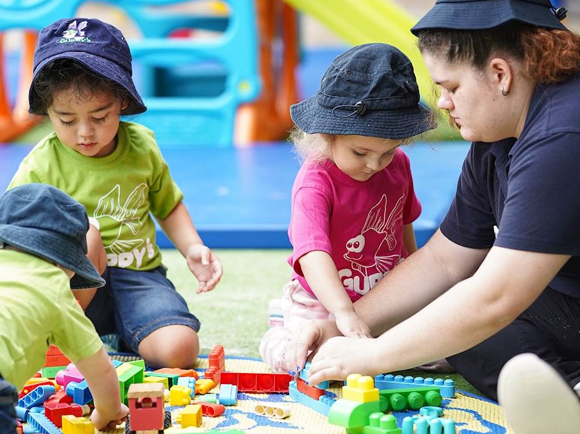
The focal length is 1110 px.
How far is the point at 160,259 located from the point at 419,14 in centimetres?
643

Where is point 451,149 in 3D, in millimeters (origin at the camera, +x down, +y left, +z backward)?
(-288, -686, -4704)

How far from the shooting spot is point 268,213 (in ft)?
12.3

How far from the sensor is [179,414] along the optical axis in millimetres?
2238

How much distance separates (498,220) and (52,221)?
91 cm

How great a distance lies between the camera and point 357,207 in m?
2.52

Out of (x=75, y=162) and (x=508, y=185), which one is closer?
(x=508, y=185)

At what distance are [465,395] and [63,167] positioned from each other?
1089 mm

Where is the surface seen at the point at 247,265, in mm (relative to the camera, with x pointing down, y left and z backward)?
(150, 131, -3480)

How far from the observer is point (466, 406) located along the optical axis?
2297mm

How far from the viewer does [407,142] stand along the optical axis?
2.39 m

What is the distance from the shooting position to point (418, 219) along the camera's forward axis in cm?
347

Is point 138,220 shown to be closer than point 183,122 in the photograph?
Yes

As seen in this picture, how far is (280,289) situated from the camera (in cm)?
322

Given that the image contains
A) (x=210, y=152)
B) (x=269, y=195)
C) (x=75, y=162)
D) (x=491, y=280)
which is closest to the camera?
(x=491, y=280)

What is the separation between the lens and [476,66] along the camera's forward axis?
198cm

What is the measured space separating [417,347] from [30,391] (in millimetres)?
890

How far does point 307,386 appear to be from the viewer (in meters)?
2.36

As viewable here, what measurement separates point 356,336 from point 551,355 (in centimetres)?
40

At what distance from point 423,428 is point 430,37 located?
0.74 m

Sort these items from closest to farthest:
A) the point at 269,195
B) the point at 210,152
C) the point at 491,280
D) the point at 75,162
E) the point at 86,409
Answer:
1. the point at 491,280
2. the point at 86,409
3. the point at 75,162
4. the point at 269,195
5. the point at 210,152

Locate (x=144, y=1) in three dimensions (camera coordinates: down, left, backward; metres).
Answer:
(-0.96, 0.65, -5.03)

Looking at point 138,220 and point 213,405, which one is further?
point 138,220
